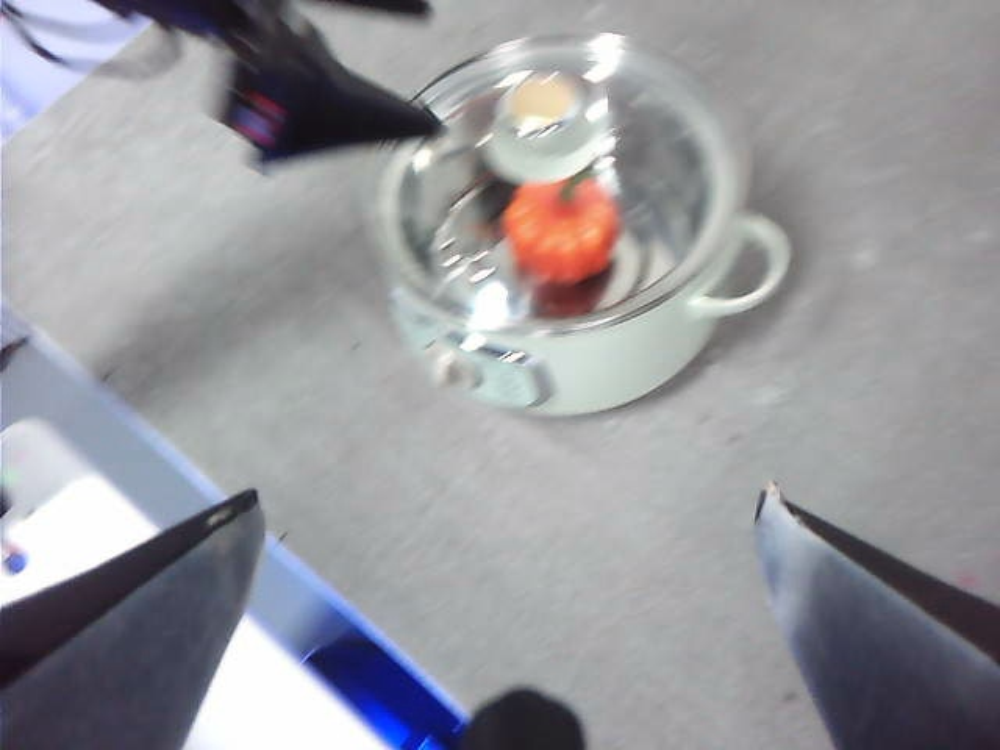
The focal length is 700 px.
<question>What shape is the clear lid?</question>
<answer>The clear lid is round.</answer>
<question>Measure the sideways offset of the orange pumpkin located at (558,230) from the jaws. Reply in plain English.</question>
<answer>0.032 meters right, approximately.</answer>
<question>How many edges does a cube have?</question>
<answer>Twelve edges</answer>
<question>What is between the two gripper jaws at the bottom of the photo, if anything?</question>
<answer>The jaws are open and aren't holding anything.</answer>
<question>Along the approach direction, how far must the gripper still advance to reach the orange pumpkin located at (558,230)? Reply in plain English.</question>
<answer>Around 0.356 meters forward.</answer>
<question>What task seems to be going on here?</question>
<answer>Handling a lidded cooking pot</answer>
